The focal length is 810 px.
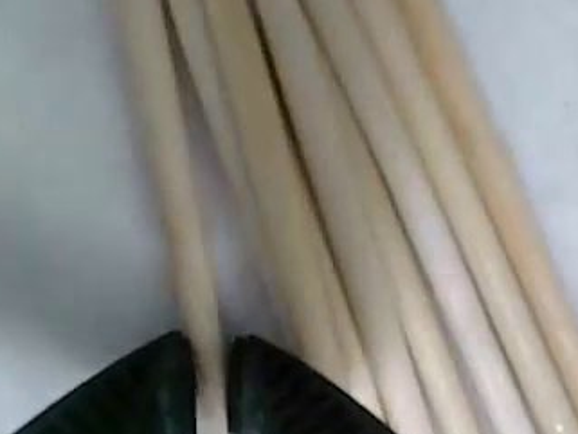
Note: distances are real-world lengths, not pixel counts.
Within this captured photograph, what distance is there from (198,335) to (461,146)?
0.177 ft

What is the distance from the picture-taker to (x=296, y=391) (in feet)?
0.390

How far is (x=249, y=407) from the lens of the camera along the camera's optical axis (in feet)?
0.393

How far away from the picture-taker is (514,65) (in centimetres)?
13.3

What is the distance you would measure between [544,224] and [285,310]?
0.046 metres

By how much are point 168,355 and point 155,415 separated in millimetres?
10

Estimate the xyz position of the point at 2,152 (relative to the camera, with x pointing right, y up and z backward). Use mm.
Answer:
(-45, 10, -125)

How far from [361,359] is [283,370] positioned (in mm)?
22

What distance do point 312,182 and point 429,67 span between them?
26 mm

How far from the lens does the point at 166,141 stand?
0.421ft

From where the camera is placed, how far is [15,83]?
0.123m

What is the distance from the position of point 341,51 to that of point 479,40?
2.2cm

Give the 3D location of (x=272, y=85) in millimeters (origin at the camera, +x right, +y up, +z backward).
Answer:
(-3, 22, -134)

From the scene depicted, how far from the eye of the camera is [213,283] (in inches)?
5.42

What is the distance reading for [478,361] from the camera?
0.141 metres

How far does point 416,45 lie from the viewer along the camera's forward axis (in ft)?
0.434

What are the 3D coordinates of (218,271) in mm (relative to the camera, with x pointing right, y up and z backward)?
(-12, -9, -139)

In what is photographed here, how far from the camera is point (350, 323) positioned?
0.460 ft
